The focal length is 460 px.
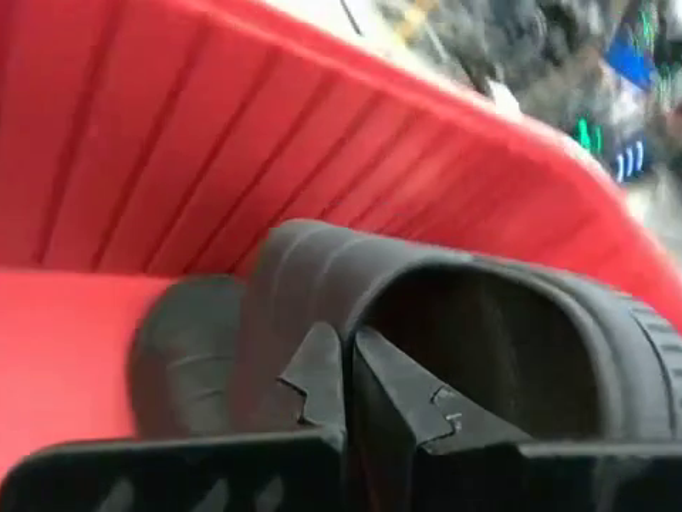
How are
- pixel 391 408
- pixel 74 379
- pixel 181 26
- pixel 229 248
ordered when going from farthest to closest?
pixel 229 248 > pixel 74 379 > pixel 181 26 > pixel 391 408

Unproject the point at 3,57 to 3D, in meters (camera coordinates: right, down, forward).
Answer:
(-0.126, -0.074, 0.161)

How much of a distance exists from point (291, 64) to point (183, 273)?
0.172m

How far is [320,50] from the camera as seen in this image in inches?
8.70

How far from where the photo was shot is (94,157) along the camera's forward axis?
0.700 feet

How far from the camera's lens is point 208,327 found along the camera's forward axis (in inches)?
11.18

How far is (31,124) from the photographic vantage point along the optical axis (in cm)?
18.7

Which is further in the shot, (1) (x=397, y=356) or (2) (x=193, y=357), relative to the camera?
(2) (x=193, y=357)

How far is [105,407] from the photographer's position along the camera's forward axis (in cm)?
24.4

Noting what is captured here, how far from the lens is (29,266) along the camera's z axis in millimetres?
253

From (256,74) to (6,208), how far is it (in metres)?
0.140

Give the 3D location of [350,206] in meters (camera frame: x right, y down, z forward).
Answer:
(0.006, -0.035, 0.334)

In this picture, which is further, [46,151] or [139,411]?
[139,411]

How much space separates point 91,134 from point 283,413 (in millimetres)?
192

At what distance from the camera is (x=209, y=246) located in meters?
0.307

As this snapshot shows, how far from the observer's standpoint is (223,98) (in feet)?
0.711

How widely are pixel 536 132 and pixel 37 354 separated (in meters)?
0.376
